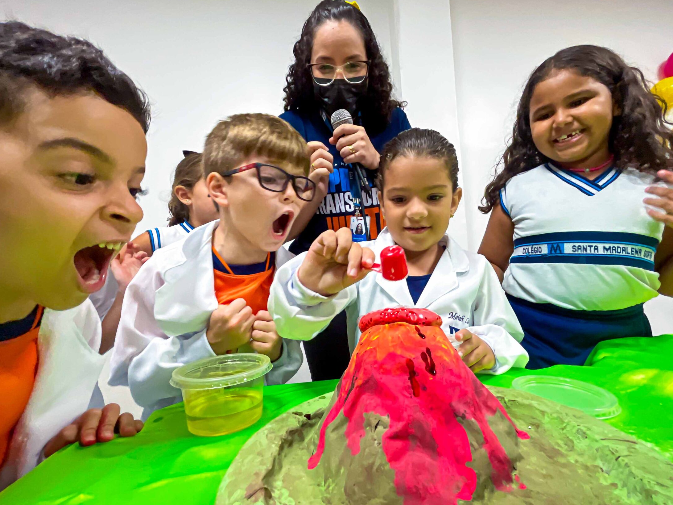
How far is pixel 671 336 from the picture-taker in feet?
2.88

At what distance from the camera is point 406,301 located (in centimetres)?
80

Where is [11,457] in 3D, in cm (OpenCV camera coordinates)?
(-45, 29, 50)

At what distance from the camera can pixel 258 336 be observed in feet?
2.46

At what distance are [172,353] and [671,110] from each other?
2.34 meters

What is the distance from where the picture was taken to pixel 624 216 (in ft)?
2.74

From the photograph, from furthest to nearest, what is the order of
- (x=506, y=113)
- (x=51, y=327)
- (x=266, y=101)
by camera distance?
(x=506, y=113)
(x=266, y=101)
(x=51, y=327)

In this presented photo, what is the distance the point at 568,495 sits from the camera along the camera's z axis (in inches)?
12.6

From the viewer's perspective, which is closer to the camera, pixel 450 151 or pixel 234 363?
pixel 234 363

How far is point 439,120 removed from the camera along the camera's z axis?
158 centimetres

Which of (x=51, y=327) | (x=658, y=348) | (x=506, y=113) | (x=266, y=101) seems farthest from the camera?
(x=506, y=113)

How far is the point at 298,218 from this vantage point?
2.93ft

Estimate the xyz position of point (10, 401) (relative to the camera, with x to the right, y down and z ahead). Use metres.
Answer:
(-0.42, 0.19, 0.47)

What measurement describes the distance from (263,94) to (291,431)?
1.28 meters

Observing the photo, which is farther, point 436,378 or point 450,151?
point 450,151

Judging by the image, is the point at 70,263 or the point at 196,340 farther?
the point at 196,340

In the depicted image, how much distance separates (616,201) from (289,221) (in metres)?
0.83

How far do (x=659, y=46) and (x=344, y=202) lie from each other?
1959mm

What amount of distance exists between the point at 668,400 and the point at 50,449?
1.01 meters

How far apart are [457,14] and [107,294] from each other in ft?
6.12

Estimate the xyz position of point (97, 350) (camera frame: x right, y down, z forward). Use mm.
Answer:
(-443, 183, 663)

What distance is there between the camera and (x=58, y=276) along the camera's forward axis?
1.32 ft

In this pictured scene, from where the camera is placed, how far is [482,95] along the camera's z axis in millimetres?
1663
